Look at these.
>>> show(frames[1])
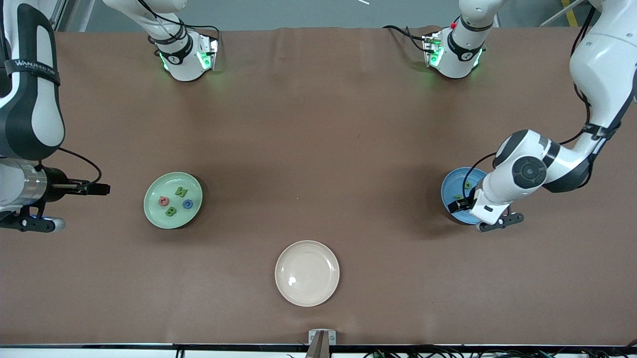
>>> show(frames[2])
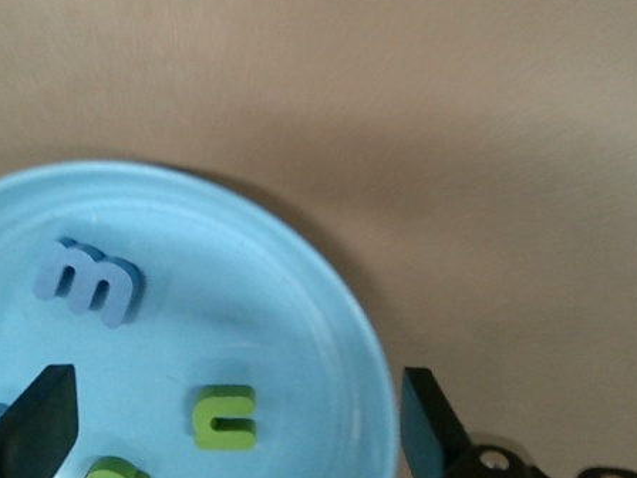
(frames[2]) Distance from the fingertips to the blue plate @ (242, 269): 5.2 cm.
